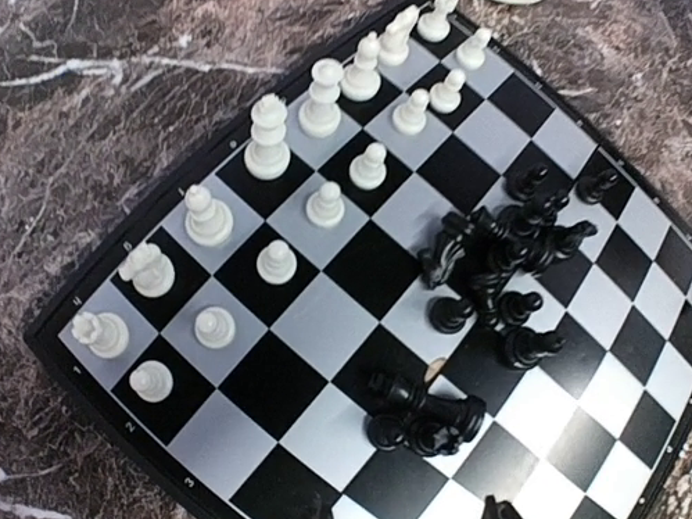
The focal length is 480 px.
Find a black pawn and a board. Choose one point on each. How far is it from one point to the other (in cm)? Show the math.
Black pawn: pixel (451, 312), depth ≈ 19.3 cm
Board: pixel (257, 430), depth ≈ 17.2 cm
Gap across the image ≈ 8.8 cm
Depth gap = 19.3 - 17.2 = 2.1 cm
Distance = √(gap across the image² + depth gap²) = √(8.8² + 2.1²) = 9.0 cm
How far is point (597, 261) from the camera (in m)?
0.228
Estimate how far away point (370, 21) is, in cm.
23.2
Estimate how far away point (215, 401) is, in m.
0.170
